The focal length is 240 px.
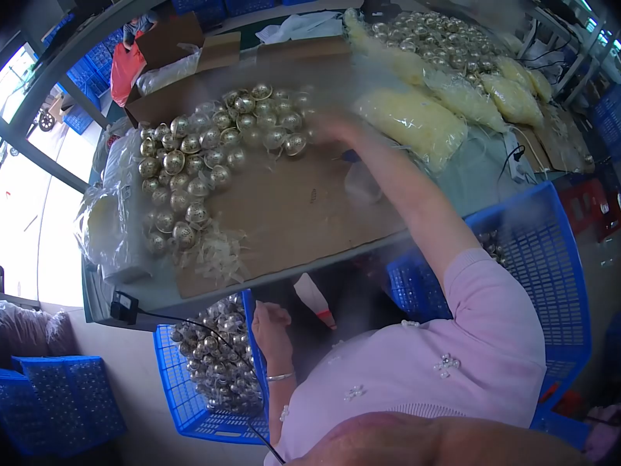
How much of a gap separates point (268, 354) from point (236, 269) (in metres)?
0.184

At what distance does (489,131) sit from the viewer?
1.780 feet

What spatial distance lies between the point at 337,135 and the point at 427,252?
27.7cm

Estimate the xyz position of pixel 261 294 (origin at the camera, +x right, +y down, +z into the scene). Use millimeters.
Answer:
(-144, 179, 675)

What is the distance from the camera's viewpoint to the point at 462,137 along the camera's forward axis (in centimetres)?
52.6

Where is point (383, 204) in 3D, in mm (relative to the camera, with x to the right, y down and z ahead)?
(152, -59, 482)

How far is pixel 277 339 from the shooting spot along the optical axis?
413 mm

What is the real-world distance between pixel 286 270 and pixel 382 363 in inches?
11.36

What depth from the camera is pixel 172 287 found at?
480 millimetres

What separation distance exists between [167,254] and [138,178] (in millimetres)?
213

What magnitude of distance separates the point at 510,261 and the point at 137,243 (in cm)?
123.8

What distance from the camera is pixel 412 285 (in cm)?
85.3

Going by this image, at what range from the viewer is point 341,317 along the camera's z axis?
0.626m

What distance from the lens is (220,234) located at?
48.5 cm

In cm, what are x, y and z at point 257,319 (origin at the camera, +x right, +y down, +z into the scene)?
(-10.0, 16.2, 42.3)

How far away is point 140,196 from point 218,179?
23.3 centimetres

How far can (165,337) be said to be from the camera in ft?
2.733

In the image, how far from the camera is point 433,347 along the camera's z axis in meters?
0.215
